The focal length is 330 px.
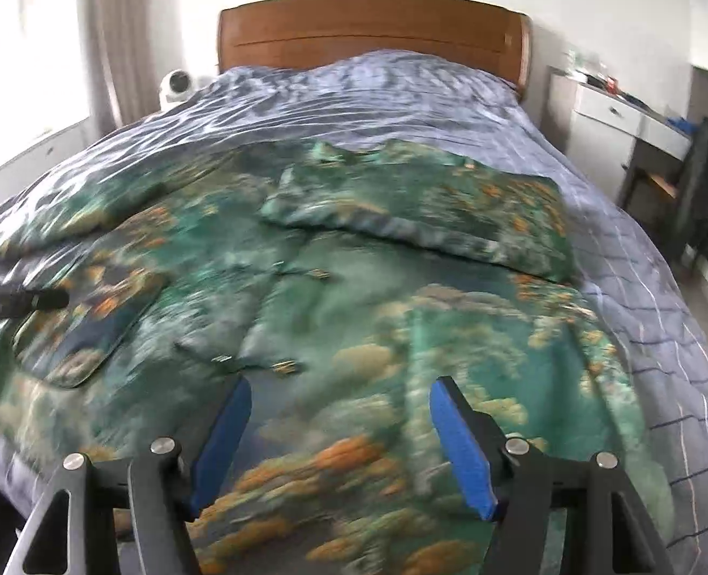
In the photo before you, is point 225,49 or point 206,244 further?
point 225,49

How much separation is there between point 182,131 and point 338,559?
1.050 metres

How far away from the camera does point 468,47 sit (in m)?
1.375

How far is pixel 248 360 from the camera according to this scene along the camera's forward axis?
19.8 cm

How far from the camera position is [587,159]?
4.273ft

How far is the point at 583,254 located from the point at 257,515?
0.411 m

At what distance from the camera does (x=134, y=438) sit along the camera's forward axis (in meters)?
0.140

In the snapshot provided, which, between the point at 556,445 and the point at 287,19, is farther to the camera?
the point at 287,19

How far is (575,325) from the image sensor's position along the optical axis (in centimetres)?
22.2

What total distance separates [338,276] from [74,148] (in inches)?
97.54

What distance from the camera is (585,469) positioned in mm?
64

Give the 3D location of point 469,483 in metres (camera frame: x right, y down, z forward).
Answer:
(0.032, 0.052, 0.074)

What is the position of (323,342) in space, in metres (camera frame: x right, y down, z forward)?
(-0.019, 0.035, 0.209)

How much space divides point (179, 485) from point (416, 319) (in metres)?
0.191

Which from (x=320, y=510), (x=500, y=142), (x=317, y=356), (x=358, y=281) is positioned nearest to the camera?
(x=320, y=510)

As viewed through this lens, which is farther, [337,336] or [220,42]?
[220,42]

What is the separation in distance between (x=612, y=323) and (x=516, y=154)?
554mm

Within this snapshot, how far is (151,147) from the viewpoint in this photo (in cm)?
70.3

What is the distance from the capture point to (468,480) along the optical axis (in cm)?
7.5

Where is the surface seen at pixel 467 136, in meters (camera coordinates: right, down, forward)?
(0.289, -0.378, 0.742)

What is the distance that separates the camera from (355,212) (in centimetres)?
33.4

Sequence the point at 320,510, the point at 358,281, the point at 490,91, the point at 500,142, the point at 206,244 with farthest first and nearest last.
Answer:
the point at 490,91 > the point at 500,142 > the point at 206,244 > the point at 358,281 > the point at 320,510
